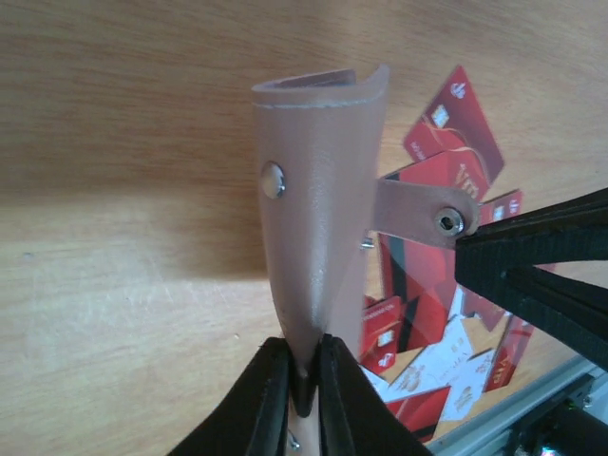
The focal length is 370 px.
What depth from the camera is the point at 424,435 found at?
297mm

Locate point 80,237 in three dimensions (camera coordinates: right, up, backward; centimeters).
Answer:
(-7.2, -0.4, -12.0)

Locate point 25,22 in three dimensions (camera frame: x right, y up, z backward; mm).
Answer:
(-73, 54, -98)

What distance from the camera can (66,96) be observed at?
107 millimetres

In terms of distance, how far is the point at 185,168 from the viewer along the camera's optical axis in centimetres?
13.2

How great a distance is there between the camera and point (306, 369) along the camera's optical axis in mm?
85

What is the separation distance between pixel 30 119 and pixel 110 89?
0.91 inches

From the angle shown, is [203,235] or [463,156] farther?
[463,156]

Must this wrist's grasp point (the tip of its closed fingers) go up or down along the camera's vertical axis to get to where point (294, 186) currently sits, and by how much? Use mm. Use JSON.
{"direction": "up", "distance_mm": 42}

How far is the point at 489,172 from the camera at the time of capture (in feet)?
0.77

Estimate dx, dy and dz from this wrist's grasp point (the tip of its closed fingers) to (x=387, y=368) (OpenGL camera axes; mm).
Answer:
(55, -59, -145)

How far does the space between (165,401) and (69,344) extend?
0.163 ft

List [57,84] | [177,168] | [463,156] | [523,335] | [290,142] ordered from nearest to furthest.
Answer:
[290,142] → [57,84] → [177,168] → [463,156] → [523,335]

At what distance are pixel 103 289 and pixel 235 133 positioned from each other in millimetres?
73

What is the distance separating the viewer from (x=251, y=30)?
13.0 centimetres

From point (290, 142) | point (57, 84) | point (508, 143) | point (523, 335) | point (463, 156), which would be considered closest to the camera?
point (290, 142)

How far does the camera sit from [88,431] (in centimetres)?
14.3

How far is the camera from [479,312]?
0.936 feet

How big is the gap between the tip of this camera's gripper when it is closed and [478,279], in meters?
0.06

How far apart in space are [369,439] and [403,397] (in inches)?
9.33

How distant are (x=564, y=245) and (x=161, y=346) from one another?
0.14 metres

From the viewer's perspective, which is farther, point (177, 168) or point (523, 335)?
point (523, 335)

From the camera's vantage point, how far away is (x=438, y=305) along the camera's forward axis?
0.818ft

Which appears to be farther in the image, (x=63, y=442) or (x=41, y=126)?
(x=63, y=442)

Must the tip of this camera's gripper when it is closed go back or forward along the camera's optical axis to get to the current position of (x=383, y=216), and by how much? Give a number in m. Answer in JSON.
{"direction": "forward", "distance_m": 0.033}

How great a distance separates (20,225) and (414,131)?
0.553ft

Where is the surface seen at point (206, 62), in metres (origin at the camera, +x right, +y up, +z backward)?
(-0.032, 0.055, -0.125)
